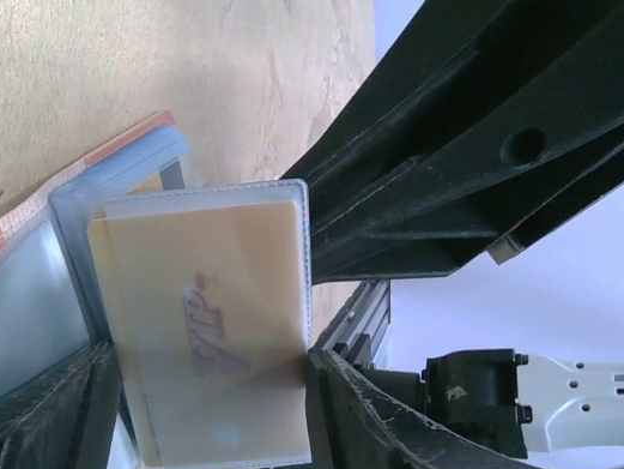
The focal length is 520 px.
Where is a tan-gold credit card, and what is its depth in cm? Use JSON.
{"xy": [200, 250], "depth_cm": 12.6}
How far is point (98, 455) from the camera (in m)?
0.12
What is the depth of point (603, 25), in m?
0.11
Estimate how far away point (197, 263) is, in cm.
12.8
